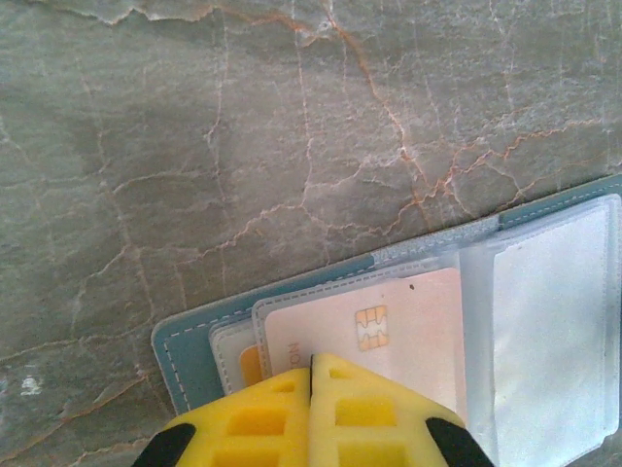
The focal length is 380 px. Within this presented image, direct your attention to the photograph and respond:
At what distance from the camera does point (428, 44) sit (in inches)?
3.89

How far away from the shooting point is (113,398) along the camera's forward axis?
0.089 m

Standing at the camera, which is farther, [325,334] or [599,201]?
[599,201]

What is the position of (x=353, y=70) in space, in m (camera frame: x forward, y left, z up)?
(0.093, -0.012, 0.040)

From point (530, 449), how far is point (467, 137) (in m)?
0.110

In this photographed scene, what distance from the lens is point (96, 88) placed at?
76mm

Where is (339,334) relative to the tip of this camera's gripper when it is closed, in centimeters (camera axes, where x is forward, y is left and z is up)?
(0.3, -0.7, 1.0)

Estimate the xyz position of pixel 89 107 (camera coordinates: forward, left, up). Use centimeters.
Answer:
(7.6, 4.4, 2.6)

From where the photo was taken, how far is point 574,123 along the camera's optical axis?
0.121 m

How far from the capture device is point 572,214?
122mm

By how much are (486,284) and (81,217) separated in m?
0.107

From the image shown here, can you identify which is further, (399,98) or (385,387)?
(399,98)

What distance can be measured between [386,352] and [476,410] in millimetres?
43

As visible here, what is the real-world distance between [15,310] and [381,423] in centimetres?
7.7

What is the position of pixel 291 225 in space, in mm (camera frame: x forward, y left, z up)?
(95, 4, 2)

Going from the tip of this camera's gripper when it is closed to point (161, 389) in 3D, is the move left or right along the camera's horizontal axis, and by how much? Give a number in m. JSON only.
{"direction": "left", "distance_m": 0.036}

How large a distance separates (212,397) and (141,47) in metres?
0.082

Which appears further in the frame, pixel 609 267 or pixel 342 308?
pixel 609 267

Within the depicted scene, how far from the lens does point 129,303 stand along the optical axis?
0.086 metres

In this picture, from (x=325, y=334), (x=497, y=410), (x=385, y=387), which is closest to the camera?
(x=385, y=387)

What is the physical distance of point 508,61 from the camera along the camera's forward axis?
108 mm

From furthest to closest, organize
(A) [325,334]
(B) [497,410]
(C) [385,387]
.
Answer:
(B) [497,410] → (A) [325,334] → (C) [385,387]

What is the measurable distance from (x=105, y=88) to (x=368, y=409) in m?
0.081

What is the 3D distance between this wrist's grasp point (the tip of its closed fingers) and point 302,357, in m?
0.005

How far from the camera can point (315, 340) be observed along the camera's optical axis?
3.74 inches

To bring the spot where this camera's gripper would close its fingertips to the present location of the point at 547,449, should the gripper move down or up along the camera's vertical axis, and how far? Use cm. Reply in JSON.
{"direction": "down", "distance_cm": 4.2}

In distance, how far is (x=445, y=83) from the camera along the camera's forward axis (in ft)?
0.337
